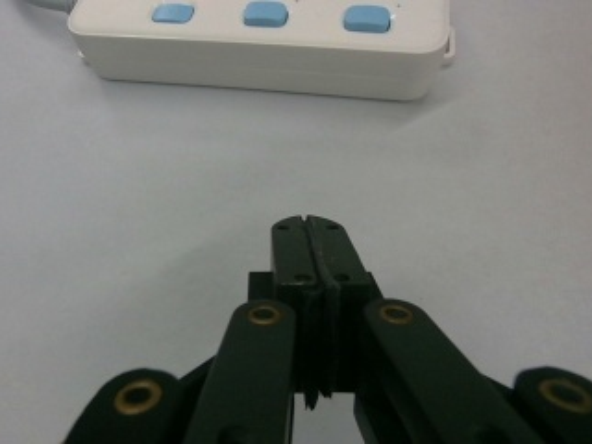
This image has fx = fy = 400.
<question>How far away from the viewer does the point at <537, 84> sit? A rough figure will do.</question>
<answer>19 cm</answer>
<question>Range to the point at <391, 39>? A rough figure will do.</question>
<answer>16 cm</answer>
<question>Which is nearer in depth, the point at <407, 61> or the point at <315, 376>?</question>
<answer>the point at <315, 376></answer>
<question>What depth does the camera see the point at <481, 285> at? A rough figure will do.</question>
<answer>15 cm</answer>
